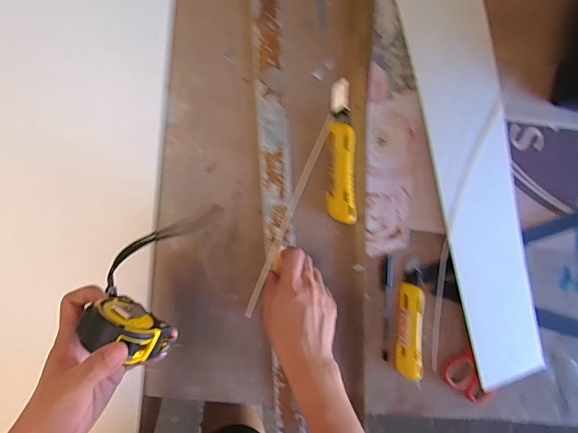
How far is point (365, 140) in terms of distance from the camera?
495 mm

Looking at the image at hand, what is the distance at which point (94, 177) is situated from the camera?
887mm

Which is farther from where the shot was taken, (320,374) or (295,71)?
(295,71)

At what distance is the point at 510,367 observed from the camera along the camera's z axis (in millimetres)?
525

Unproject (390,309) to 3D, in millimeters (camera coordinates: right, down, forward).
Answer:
(139, 128, 517)

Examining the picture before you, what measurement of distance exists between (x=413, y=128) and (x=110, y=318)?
417 millimetres

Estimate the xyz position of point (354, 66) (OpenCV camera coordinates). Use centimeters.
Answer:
(8.5, -19.5, 49.1)

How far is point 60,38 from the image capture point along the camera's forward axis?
0.690 meters

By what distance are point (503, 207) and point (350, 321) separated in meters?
0.259

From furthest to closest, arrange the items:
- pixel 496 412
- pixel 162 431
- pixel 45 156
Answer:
pixel 162 431, pixel 45 156, pixel 496 412

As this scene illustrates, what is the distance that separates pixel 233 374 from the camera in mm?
509

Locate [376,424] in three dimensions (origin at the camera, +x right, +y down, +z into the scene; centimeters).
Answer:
(31.3, 73.9, 134.4)

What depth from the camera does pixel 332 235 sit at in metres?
0.500

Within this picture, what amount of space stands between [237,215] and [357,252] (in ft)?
0.549

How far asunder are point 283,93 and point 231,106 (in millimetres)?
69

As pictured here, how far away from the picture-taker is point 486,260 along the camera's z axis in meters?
0.521

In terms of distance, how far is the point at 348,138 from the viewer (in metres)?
0.488

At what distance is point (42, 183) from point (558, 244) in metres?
0.996

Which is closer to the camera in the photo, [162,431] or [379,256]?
[379,256]

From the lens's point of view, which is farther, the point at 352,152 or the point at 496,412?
the point at 496,412

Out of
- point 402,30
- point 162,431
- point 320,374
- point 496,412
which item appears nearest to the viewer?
point 320,374

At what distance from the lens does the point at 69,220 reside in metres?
0.895

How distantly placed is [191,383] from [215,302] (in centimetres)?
11.2
